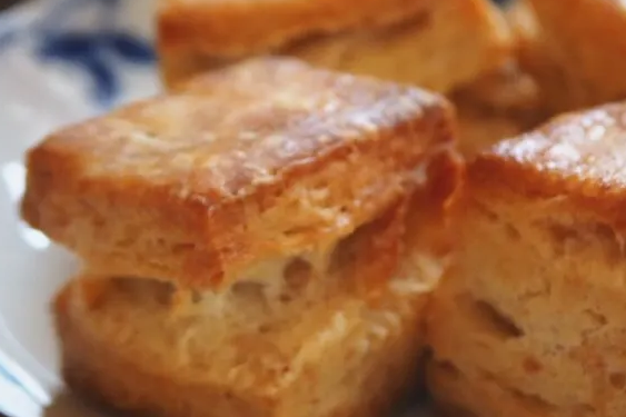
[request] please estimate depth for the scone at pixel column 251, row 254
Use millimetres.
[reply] approximately 245 mm
